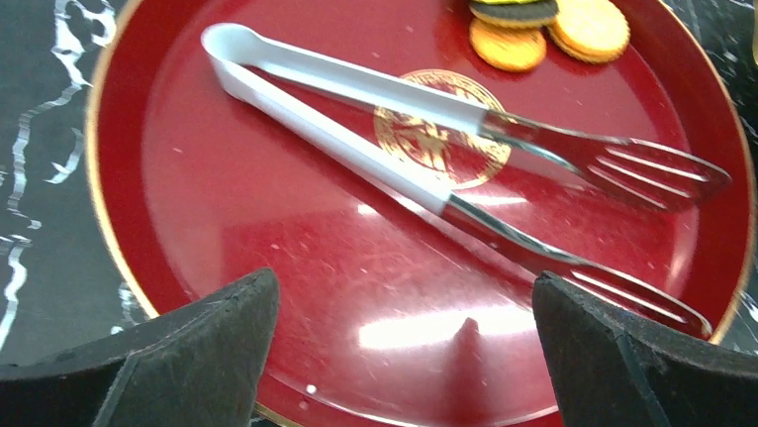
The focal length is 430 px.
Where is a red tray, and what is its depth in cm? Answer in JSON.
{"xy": [223, 198], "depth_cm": 18.7}
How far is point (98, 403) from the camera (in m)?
0.064
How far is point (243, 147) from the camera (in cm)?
19.8
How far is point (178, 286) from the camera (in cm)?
16.6
